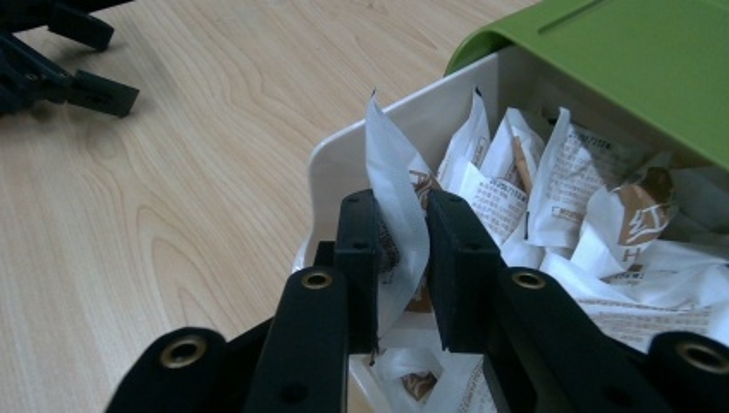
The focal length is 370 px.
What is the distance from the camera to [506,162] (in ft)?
0.505

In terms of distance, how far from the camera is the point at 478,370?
117 millimetres

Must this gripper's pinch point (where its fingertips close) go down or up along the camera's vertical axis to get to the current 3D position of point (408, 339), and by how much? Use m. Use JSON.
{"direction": "down", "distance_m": 0.026}

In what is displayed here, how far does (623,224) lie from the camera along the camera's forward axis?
0.412 ft

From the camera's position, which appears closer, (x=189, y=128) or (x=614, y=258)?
(x=614, y=258)

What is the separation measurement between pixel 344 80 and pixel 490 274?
269 mm

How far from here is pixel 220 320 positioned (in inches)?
7.80

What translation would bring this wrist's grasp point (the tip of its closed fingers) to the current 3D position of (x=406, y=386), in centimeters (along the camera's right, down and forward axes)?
(0.6, 5.3, 1.5)

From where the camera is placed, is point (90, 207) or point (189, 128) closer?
point (90, 207)

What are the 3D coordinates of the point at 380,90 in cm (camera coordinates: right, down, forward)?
(1.5, -9.7, 30.8)

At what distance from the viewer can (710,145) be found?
0.105 metres

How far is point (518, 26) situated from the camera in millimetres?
134

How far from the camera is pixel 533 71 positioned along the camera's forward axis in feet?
0.546

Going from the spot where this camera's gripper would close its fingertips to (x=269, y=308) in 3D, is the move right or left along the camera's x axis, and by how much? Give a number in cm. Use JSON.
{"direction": "left", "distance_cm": 6.0}

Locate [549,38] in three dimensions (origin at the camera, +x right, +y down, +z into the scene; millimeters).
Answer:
(67, -61, 134)

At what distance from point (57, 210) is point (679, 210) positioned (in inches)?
12.98

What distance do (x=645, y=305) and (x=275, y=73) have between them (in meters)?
0.297

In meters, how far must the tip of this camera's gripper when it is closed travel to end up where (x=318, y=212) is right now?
0.038

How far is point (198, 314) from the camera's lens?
7.86 inches

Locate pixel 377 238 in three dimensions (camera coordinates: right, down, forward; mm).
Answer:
(3, 7, 84)

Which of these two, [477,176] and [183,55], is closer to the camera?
[477,176]

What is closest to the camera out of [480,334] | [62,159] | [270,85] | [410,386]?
[480,334]

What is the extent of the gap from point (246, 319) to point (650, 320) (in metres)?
0.174

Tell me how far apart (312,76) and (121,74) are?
0.157m

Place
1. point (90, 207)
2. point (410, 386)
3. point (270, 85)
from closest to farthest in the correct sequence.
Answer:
point (410, 386), point (90, 207), point (270, 85)

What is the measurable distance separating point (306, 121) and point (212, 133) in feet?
0.229

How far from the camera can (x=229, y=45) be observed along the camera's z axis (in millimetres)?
334
